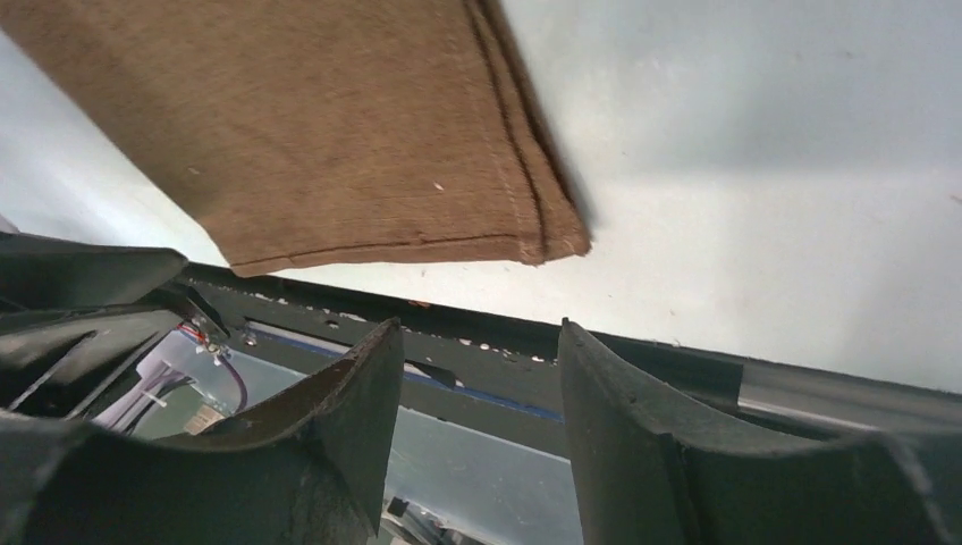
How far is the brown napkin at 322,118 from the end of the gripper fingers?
111 mm
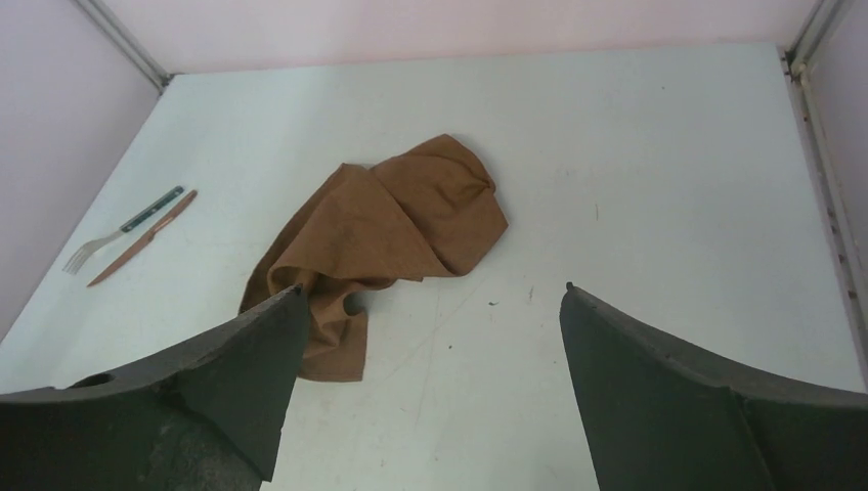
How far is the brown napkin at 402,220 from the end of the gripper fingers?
444 mm
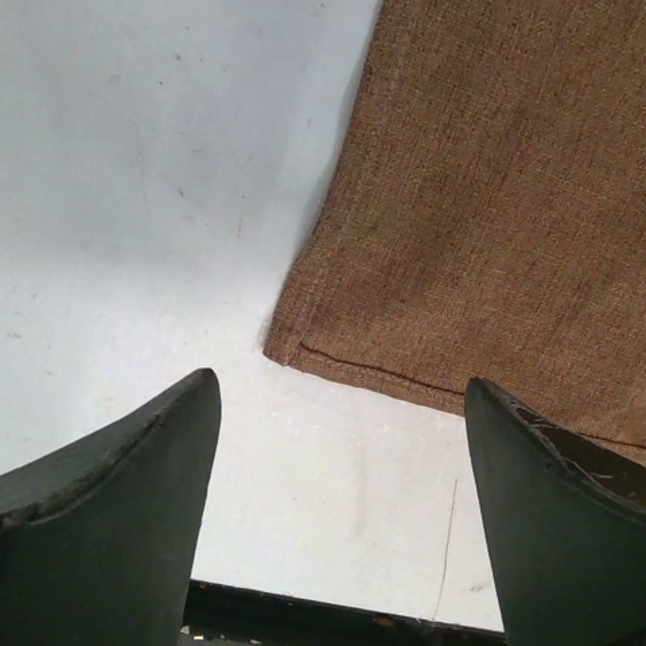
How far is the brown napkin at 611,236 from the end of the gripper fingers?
114 mm
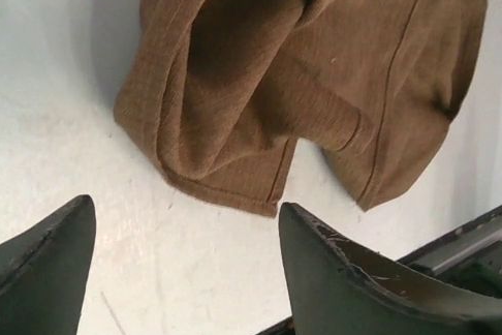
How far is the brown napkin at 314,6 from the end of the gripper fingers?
131 mm
